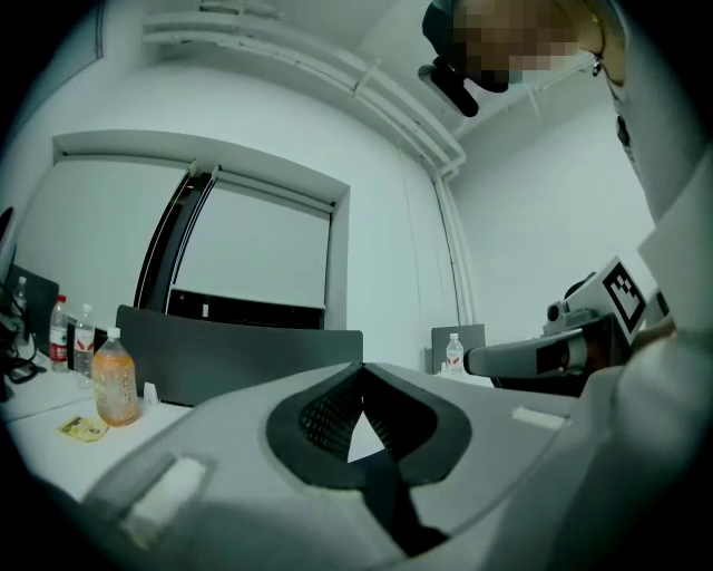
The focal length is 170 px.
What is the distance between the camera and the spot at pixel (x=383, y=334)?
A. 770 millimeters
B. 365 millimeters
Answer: A. 770 millimeters
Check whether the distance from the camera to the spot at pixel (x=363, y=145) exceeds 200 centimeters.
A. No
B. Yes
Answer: A. No
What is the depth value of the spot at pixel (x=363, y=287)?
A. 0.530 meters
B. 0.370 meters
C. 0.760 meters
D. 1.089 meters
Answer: C. 0.760 meters
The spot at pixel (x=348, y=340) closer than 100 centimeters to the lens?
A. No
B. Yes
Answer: B. Yes
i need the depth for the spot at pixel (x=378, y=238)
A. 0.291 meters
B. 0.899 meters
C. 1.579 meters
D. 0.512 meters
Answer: B. 0.899 meters
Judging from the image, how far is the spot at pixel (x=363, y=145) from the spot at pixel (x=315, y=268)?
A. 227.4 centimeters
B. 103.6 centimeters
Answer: B. 103.6 centimeters
